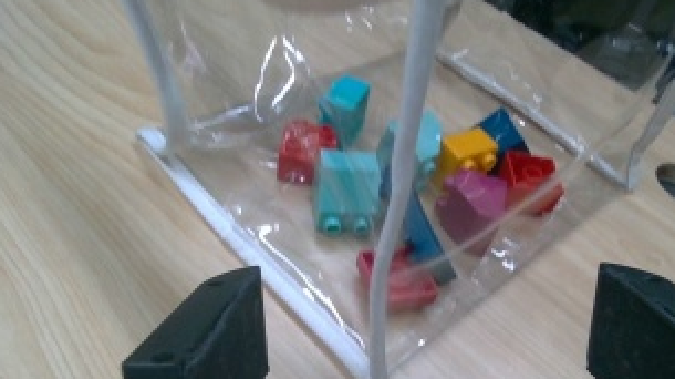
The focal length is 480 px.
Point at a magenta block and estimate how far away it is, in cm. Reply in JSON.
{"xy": [472, 200], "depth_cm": 26.5}
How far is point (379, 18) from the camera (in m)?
0.419
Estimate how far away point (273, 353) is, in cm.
21.3
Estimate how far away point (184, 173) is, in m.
0.262
